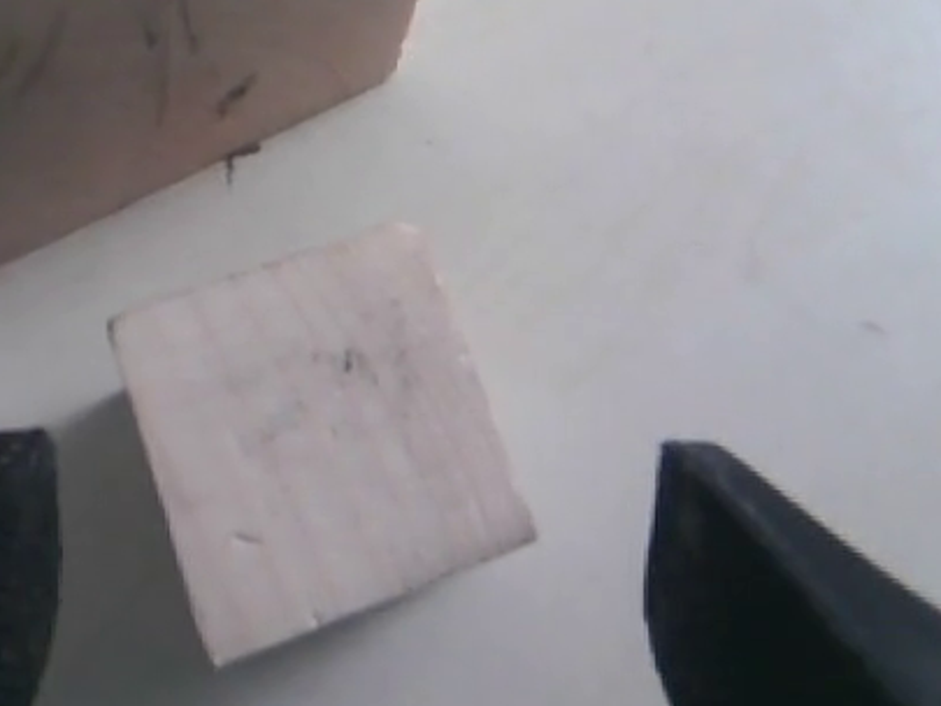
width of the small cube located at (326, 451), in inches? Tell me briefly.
The real width of the small cube located at (326, 451) is roughly 1.5 inches.
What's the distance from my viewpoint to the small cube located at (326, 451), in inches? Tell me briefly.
The depth of the small cube located at (326, 451) is 5.0 inches.
